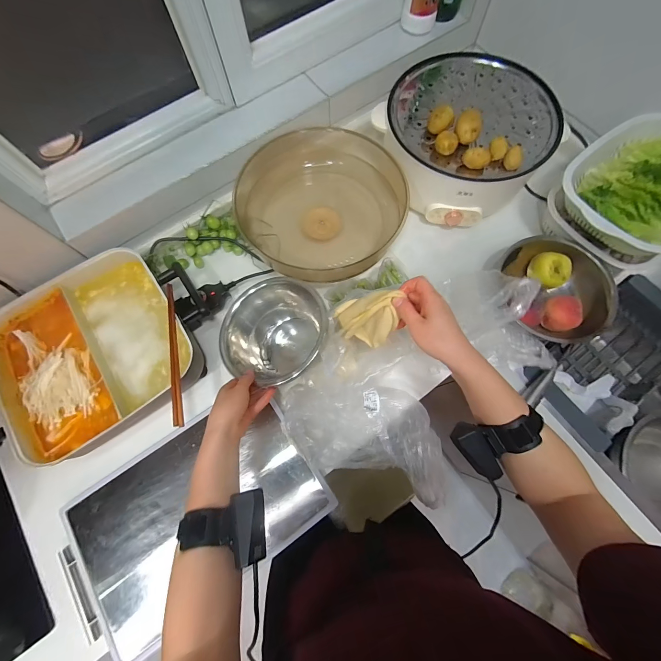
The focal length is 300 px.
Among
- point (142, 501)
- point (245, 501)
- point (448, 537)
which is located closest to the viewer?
point (245, 501)

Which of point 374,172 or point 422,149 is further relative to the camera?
point 374,172

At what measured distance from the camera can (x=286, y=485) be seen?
52.5 cm

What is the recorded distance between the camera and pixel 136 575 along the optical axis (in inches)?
19.08

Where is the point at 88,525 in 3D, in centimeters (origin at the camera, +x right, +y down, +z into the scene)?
(-41.4, 33.4, 50.8)

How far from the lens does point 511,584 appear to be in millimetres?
1116

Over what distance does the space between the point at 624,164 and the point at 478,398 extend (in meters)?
0.587

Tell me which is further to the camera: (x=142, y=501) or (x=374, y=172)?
(x=374, y=172)

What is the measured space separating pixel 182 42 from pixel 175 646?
0.837 m

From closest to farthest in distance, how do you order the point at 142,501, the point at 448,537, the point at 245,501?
the point at 245,501, the point at 142,501, the point at 448,537

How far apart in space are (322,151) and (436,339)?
55.5 cm

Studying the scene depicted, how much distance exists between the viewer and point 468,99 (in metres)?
0.627

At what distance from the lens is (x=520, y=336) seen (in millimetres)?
484

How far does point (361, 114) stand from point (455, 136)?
249mm

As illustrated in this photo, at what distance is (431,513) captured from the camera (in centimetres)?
111.4

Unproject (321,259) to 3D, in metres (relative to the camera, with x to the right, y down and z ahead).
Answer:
(-0.019, -0.156, 0.650)

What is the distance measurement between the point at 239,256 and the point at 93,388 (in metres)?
0.377

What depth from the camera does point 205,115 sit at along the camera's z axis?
623 millimetres

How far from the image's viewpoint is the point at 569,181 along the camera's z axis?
0.545 metres

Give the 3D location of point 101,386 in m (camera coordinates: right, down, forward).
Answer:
(-0.398, 0.097, 0.515)

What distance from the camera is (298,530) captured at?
49.4 cm

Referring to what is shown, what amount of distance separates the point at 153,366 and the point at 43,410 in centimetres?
18.2

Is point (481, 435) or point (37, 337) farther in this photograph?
point (37, 337)
